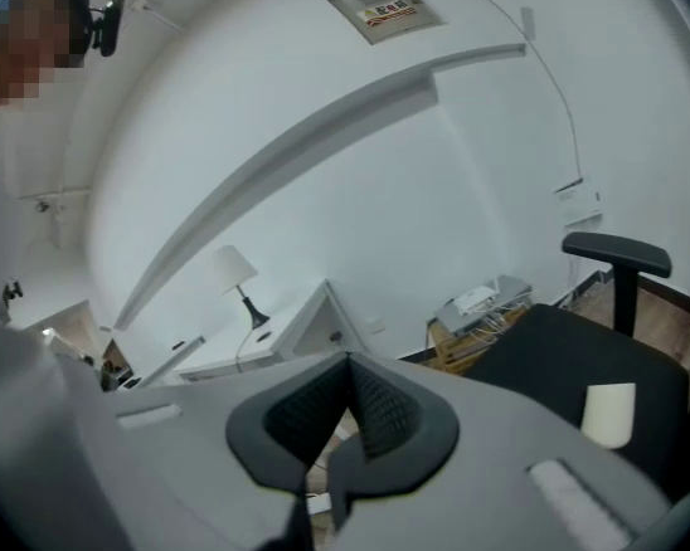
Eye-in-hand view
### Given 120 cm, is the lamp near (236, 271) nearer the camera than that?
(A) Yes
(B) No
(A)

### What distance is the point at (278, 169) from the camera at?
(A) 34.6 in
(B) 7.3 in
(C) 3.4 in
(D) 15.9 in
(A)

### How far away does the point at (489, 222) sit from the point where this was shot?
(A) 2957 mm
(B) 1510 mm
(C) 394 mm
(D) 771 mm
(D)

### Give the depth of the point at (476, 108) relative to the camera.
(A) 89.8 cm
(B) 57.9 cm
(B)

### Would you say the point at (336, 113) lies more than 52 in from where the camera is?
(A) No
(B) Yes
(A)

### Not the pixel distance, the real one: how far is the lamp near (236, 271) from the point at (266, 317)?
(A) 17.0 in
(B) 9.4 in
(B)

